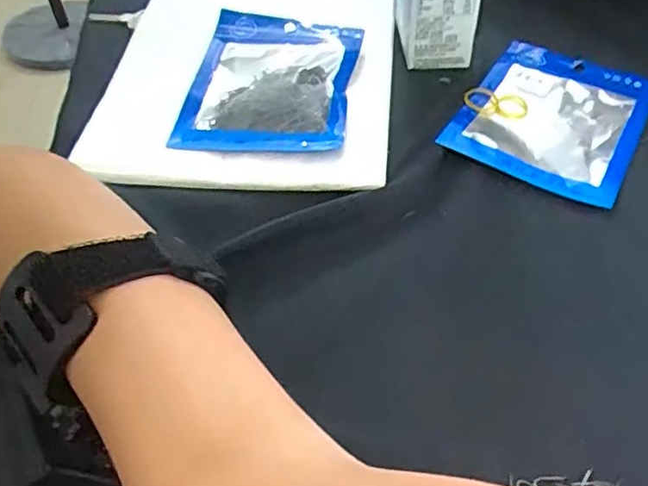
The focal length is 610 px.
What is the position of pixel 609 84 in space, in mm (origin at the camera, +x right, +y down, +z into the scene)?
(182, -101, 383)

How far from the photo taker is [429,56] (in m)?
0.393

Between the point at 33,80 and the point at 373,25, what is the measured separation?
1885 millimetres

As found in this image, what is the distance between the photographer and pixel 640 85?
0.376 m

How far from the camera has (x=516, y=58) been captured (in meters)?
0.395

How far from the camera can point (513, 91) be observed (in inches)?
14.69

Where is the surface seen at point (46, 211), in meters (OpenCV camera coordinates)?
(-0.117, -0.013, 0.262)

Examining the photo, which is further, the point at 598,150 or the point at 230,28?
the point at 230,28

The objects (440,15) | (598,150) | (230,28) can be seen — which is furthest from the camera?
(230,28)

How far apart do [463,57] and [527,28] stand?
0.287 feet

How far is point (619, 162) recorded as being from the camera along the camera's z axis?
32.9 cm

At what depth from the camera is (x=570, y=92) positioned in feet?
1.206

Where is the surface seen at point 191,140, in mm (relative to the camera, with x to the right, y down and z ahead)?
(-72, -56, 338)

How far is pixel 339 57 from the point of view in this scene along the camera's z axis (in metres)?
0.385

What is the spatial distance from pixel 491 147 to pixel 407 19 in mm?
109

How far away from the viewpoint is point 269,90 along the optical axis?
363mm

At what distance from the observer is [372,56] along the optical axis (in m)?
0.702

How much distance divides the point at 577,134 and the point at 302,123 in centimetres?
15.7

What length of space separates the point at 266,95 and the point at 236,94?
0.018m

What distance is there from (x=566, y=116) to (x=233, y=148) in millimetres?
194

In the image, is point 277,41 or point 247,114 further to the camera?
point 277,41

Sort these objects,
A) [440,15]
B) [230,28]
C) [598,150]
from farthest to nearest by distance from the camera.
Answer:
[230,28]
[440,15]
[598,150]
